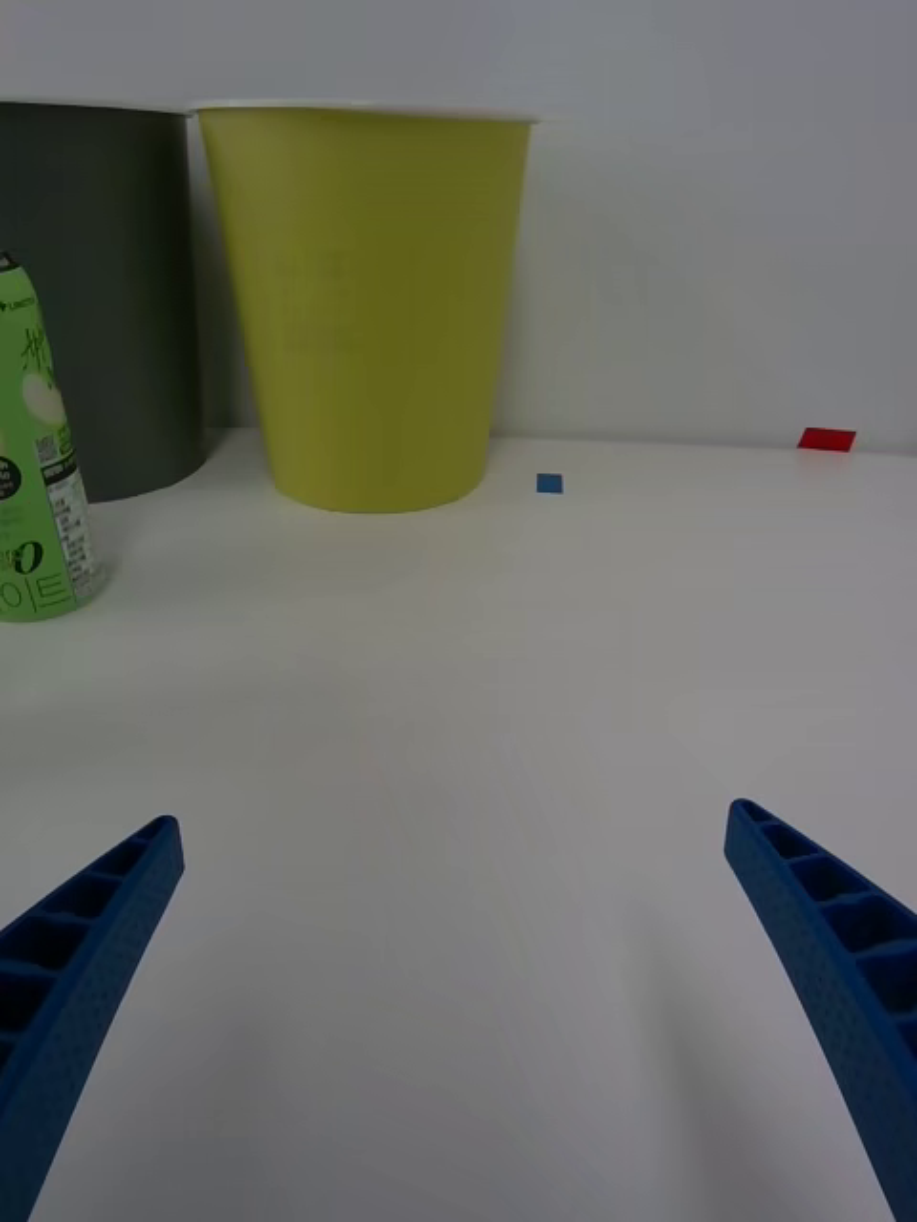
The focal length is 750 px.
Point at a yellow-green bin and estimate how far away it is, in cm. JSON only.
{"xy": [371, 291], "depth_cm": 42.2}
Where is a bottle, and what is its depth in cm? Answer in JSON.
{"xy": [46, 548], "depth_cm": 36.3}
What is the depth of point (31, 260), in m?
0.411
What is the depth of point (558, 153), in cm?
53.4
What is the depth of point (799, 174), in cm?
53.2
